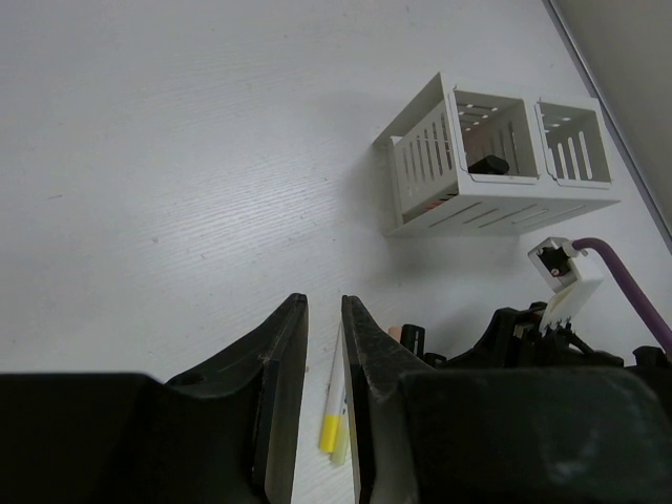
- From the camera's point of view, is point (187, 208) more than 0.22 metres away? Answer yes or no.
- yes
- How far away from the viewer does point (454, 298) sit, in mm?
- Looks like 442 millimetres.
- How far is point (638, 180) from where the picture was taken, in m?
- 0.627 metres from the camera.
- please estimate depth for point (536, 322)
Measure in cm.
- Roughly 30.6 centimetres.
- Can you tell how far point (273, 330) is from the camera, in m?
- Approximately 0.106 metres.
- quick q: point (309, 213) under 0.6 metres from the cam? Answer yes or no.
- yes
